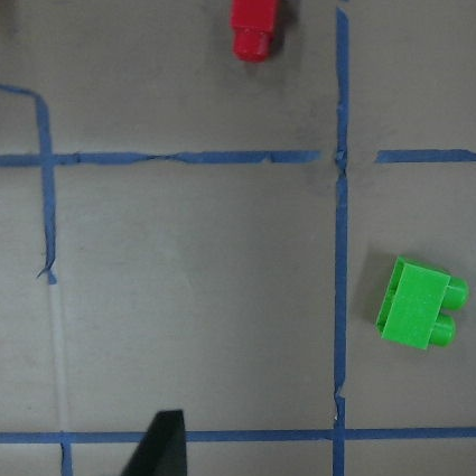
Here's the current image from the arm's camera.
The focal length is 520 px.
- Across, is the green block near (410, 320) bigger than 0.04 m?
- Yes.
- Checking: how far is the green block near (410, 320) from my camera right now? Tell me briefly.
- The distance between the lens and the green block near (410, 320) is 40.5 cm.
